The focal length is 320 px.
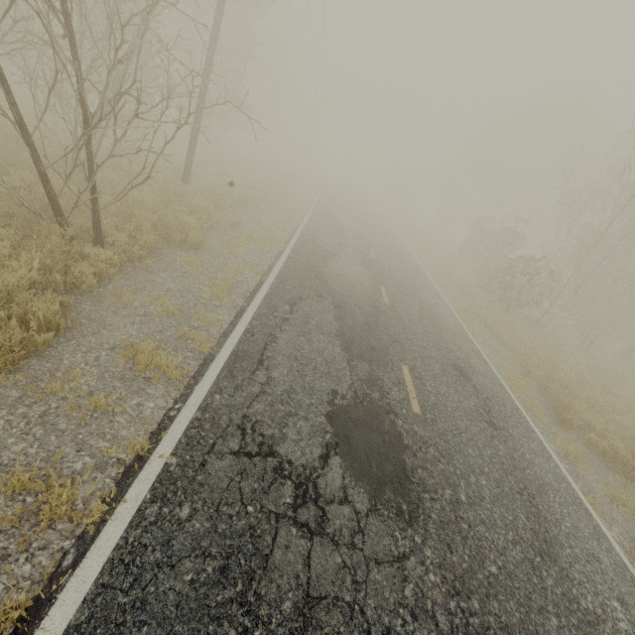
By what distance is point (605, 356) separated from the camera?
18.3m

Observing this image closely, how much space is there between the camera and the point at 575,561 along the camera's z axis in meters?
4.58

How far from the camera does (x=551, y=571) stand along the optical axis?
421 centimetres

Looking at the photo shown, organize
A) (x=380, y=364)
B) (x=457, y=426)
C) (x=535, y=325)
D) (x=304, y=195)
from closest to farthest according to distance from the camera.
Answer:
(x=457, y=426) → (x=380, y=364) → (x=535, y=325) → (x=304, y=195)

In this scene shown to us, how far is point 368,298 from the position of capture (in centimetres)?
1000

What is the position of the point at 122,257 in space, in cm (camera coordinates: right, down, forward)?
(-385, -118, 626)

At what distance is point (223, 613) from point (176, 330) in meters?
4.00

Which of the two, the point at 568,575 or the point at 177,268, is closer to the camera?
the point at 568,575

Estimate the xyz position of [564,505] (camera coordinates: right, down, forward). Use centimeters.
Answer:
(432, 329, 556)

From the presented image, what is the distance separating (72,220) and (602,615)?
1050 cm

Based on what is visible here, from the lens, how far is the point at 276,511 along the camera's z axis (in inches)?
134

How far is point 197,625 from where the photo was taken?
2.46 m

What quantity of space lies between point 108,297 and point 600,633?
27.1 ft

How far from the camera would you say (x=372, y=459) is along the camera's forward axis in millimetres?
4520

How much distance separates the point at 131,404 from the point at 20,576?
1804 mm

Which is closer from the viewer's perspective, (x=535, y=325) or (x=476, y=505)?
(x=476, y=505)

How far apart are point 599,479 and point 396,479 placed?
6.21 m

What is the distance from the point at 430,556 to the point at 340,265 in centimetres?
936

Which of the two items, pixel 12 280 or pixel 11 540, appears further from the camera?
pixel 12 280

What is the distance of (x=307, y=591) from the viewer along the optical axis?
2.91 m

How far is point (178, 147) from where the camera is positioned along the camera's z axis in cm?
1767

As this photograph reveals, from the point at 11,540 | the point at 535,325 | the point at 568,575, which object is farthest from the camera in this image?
the point at 535,325
